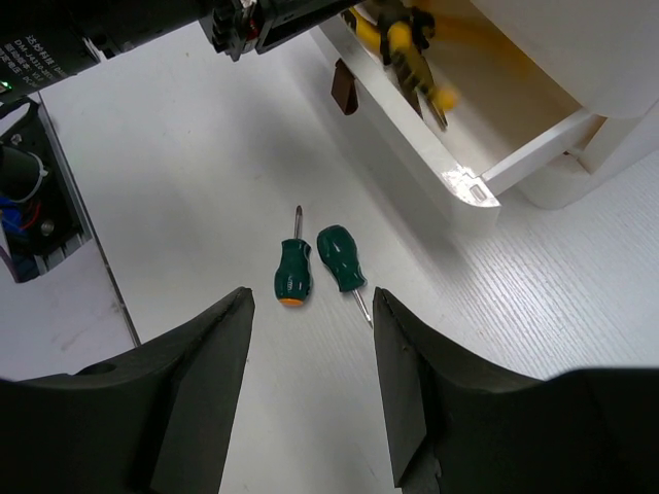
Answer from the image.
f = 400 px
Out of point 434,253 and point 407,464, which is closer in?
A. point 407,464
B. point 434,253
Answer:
A
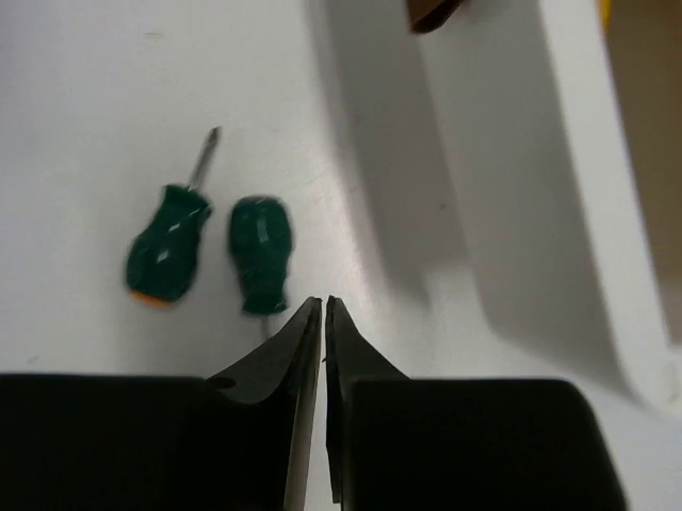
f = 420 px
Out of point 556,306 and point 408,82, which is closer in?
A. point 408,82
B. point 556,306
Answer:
B
